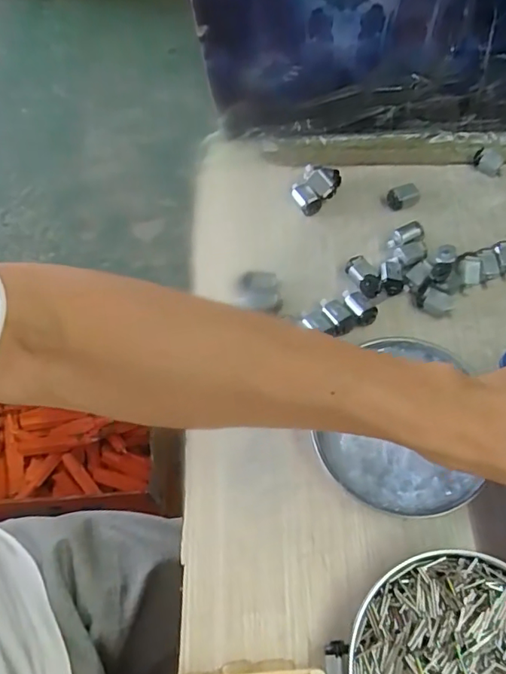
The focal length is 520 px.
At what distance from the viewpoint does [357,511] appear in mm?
352

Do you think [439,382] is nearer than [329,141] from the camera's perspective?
Yes

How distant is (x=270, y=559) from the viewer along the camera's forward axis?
1.125 ft

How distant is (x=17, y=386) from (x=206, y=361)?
89mm

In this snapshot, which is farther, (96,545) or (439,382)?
(96,545)

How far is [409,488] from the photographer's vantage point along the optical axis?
347mm

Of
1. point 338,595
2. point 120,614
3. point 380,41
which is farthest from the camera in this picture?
point 380,41

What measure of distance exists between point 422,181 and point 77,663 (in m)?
0.498

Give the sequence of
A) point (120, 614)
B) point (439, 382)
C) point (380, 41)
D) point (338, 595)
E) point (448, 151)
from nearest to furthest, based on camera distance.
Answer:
point (439, 382) < point (338, 595) < point (120, 614) < point (380, 41) < point (448, 151)

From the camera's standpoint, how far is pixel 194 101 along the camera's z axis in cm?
160.0

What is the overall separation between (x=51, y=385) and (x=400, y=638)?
24.4cm

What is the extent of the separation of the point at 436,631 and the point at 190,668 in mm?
150

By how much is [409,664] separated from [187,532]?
16.1cm

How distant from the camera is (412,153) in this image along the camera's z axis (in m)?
0.517

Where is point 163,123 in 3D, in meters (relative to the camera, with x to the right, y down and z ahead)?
(-0.254, -0.623, 1.613)

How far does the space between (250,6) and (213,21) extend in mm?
32

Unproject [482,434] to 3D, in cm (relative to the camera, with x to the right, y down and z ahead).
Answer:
(11.5, 4.9, 25.0)

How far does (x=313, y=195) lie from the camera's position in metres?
0.481

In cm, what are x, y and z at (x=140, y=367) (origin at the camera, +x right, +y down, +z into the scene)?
(-5.1, 1.5, 24.7)

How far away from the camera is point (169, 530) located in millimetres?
459

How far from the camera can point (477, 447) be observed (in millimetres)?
251

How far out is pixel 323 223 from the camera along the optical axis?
482mm

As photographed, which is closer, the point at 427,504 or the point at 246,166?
the point at 427,504
